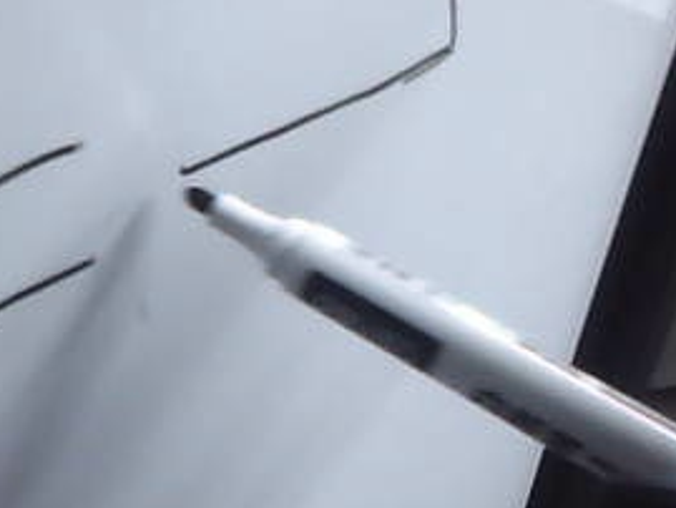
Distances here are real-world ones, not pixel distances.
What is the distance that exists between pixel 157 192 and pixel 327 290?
46 mm

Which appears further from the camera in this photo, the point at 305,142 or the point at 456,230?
the point at 456,230

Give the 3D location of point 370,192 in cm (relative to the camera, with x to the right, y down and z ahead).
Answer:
(0.8, -1.5, 28.6)

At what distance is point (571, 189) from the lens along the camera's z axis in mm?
364

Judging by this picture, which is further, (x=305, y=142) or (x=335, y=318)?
(x=305, y=142)

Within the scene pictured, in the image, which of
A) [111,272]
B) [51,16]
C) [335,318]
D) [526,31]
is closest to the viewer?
[51,16]

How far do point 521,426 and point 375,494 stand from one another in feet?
0.590

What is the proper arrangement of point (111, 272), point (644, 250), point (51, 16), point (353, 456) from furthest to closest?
point (644, 250) > point (353, 456) > point (111, 272) > point (51, 16)

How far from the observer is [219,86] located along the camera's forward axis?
0.229 metres

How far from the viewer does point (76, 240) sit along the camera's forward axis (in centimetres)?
22.3

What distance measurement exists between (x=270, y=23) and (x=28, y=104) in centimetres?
5.5

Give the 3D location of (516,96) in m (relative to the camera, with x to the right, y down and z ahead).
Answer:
(0.048, -0.043, 0.311)

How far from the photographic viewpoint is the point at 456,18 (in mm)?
273

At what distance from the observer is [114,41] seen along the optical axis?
204 mm

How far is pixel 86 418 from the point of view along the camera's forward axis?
0.836 feet

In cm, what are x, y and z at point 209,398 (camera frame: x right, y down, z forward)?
(-3.2, 3.6, 28.5)

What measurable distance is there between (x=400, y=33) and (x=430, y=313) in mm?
80

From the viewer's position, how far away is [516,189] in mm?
338

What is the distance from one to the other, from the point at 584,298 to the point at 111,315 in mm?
223

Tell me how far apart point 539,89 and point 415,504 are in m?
0.166

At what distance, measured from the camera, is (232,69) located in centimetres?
22.8

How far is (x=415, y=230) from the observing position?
0.310 m

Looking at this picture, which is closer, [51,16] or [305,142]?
[51,16]
